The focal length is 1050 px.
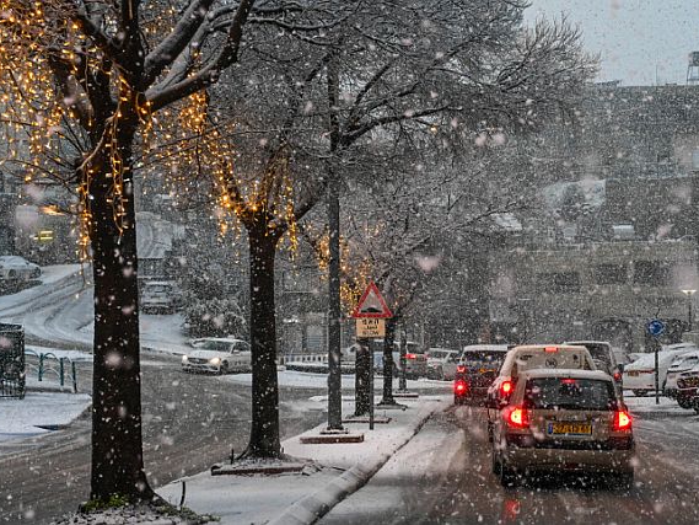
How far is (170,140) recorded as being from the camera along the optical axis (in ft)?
38.7

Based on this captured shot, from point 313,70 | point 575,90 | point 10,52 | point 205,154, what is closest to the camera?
point 10,52

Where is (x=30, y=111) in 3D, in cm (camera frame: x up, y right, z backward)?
(132, -278, -909)

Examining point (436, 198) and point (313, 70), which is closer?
point (313, 70)

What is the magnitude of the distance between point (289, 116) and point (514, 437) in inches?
199

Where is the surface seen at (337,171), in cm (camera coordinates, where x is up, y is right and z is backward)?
(128, -17, -1468)

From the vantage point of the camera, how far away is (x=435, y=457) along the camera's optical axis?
56.2ft

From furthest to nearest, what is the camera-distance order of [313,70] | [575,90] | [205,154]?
[575,90] > [313,70] > [205,154]

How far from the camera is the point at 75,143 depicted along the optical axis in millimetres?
10699

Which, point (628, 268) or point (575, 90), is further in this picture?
point (628, 268)

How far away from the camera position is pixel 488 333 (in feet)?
202

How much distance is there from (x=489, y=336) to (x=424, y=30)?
5001 cm

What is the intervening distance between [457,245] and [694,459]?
38.2ft

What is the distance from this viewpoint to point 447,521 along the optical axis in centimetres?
1057

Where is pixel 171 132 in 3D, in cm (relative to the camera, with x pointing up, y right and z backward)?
(148, -202, -1187)

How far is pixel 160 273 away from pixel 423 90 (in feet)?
195

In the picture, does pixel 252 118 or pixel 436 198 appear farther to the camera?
pixel 436 198

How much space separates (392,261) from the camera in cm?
2598

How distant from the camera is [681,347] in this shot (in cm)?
4229

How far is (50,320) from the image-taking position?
199ft

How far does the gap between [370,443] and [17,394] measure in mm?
14692

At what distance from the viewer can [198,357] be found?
46.0 metres

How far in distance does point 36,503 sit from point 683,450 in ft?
36.0
